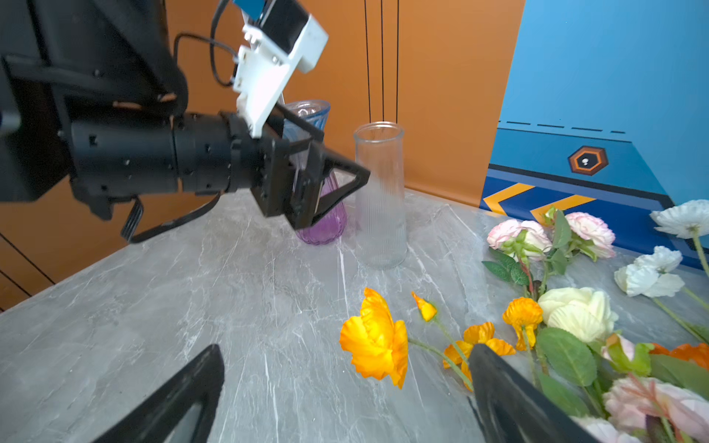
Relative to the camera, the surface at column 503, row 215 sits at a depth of 19 in.
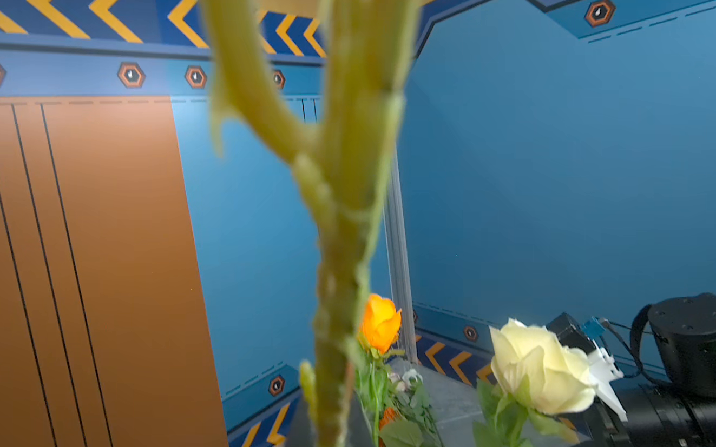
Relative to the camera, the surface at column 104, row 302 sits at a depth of 24 in.
